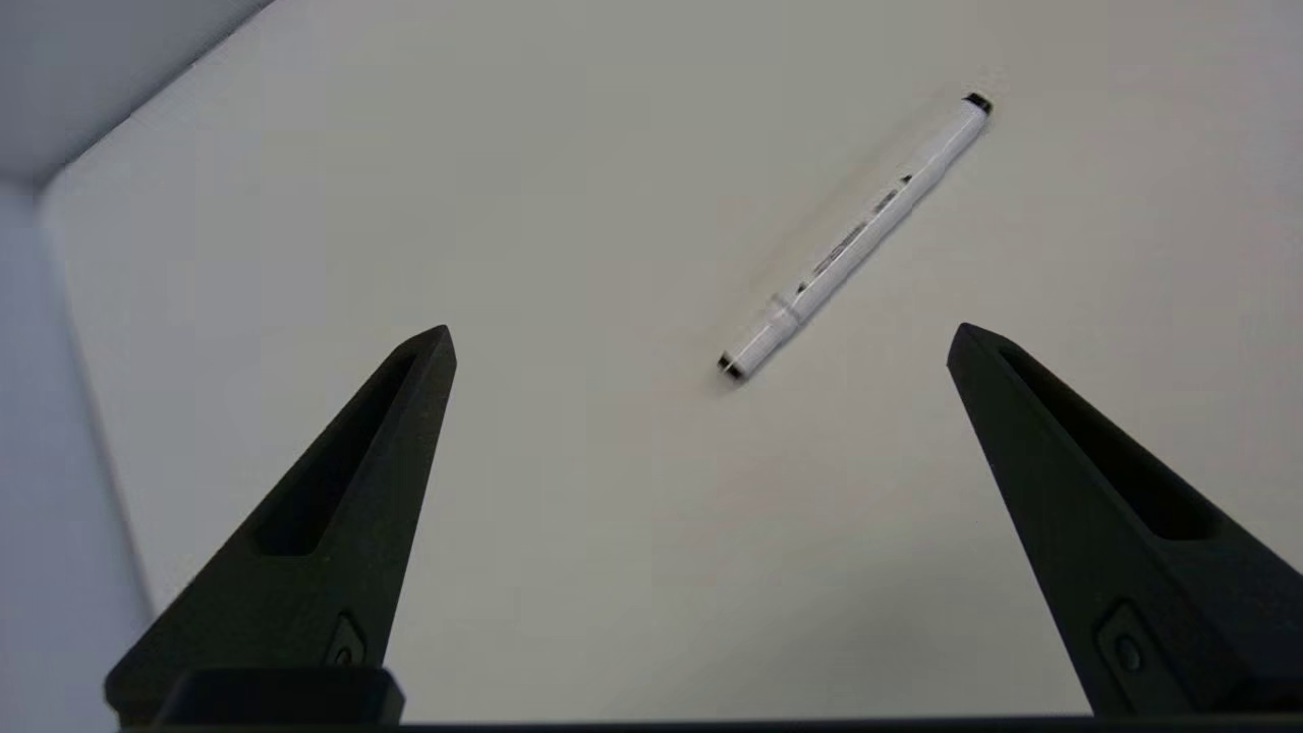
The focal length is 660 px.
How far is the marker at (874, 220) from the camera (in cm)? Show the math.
Physical size: about 15.5 cm
Opposite edges: (726, 372), (989, 102)
Size in pixels = sqrt((989 - 726)^2 + (372 - 102)^2) = 377 px
Distance from the camera = focal length * physical size / size in pixels = 660 * 15.5 / 377 = 27.1 cm
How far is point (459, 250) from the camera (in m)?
0.330
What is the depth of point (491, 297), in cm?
32.0
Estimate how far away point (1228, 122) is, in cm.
24.7
